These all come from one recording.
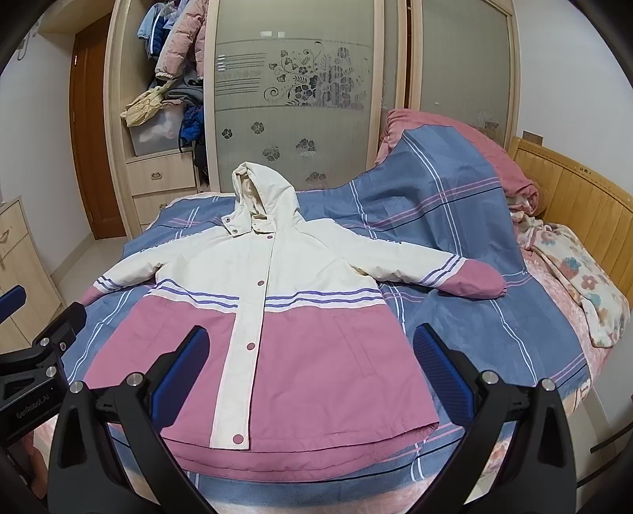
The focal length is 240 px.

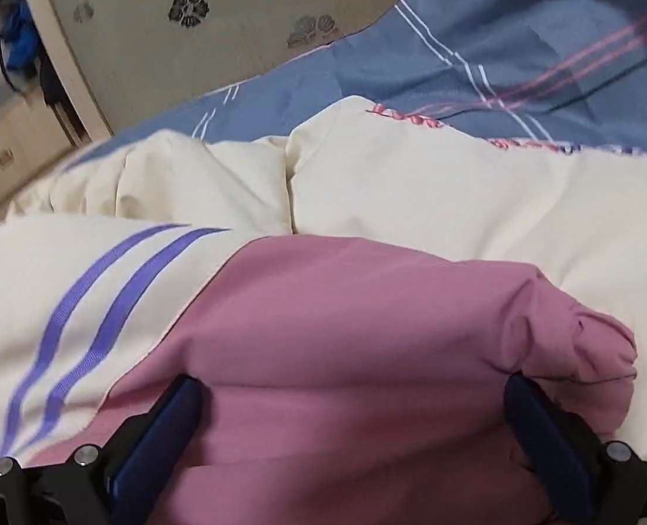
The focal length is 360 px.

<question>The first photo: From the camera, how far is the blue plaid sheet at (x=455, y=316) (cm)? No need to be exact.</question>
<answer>~47 centimeters</answer>
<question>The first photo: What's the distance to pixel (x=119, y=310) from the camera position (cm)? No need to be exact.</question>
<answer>~41 centimeters</answer>
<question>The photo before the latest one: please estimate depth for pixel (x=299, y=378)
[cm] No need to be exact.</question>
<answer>~33 centimeters</answer>
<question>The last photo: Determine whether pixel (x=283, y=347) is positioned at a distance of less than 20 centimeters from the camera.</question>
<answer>yep</answer>
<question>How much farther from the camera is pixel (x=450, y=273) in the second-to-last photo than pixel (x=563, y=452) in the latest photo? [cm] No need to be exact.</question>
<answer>50 centimeters</answer>
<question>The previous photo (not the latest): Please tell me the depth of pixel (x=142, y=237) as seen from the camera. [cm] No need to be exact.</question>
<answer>~69 centimeters</answer>
